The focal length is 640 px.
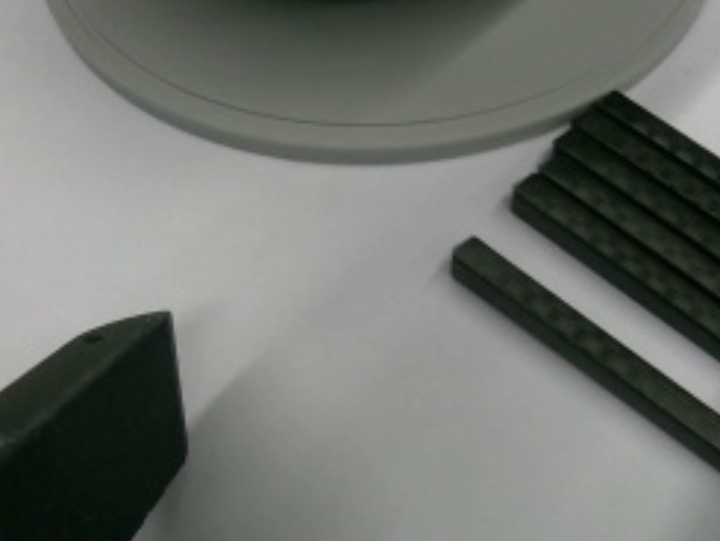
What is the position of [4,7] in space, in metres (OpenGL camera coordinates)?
(-0.078, 0.058, -0.152)

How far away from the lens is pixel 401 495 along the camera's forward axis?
0.09 meters

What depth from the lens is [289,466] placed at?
9.6 centimetres

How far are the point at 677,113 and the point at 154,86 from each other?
0.10 meters

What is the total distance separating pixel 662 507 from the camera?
0.09 m

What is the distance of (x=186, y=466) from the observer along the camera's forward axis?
0.10 m

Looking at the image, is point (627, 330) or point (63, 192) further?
point (63, 192)

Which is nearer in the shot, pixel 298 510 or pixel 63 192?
pixel 298 510

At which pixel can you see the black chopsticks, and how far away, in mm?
(695, 254), 101 mm

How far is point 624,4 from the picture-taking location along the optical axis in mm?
128

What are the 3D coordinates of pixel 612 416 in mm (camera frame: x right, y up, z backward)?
(39, -22, -94)

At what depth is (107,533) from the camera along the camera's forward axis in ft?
0.23

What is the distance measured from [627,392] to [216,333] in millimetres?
66

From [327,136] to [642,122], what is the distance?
0.06 metres

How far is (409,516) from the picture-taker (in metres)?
0.09

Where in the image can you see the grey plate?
(254,101)

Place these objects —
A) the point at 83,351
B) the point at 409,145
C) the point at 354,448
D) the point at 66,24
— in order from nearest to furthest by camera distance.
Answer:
the point at 83,351 → the point at 354,448 → the point at 409,145 → the point at 66,24

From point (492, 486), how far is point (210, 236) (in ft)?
0.21

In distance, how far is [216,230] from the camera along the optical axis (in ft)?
0.39
